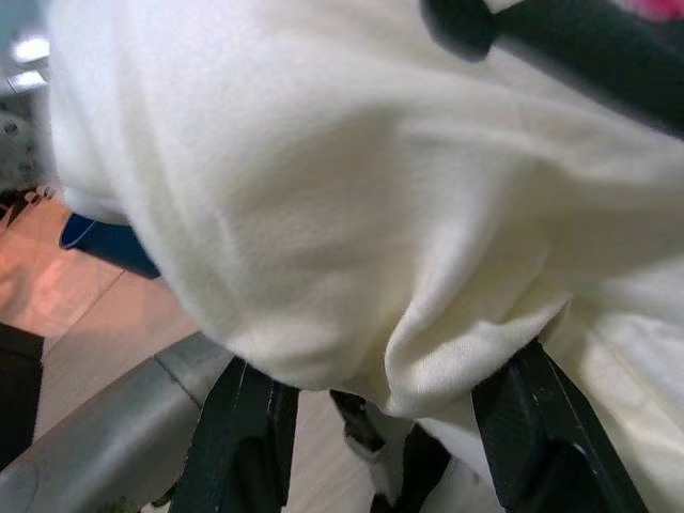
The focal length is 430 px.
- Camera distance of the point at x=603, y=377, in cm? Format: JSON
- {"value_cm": 9.8}
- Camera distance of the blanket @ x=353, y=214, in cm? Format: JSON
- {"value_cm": 6.1}
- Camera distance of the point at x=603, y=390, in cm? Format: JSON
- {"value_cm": 9.8}
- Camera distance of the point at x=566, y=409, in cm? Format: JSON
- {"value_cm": 7.0}
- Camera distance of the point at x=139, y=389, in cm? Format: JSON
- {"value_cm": 30.2}
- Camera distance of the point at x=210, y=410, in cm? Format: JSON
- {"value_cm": 6.9}
